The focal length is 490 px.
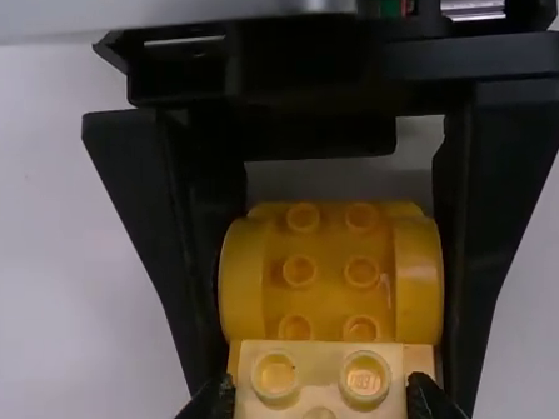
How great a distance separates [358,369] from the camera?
8.7 cm

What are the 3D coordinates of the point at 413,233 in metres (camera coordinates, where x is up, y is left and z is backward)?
(-0.005, -0.031, -0.110)

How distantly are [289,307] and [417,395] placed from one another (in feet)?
0.12

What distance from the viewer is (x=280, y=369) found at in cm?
8.9

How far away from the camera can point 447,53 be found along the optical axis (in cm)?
9.3

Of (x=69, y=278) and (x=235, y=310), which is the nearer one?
(x=235, y=310)

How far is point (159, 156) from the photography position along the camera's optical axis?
4.23 inches

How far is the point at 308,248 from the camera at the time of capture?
4.47 inches

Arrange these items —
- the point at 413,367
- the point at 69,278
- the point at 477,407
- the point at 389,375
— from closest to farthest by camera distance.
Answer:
the point at 389,375
the point at 413,367
the point at 477,407
the point at 69,278

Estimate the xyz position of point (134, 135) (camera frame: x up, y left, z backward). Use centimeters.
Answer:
(1.6, 3.1, -10.7)

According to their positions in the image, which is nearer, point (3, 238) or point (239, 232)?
point (239, 232)

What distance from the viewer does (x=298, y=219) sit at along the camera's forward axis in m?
0.12

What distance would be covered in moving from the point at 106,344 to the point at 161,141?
7.6cm

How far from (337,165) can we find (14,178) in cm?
12.0

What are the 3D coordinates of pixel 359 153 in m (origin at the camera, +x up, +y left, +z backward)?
(0.017, -0.025, -0.149)

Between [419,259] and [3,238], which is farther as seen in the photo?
[3,238]

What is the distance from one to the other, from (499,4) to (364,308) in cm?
7.0

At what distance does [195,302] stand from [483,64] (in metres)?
0.08

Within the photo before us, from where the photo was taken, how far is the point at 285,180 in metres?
0.17

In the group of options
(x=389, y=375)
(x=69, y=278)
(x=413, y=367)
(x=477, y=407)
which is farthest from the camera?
(x=69, y=278)

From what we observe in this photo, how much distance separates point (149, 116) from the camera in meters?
0.11

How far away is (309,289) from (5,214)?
0.13 m

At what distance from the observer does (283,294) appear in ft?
0.36
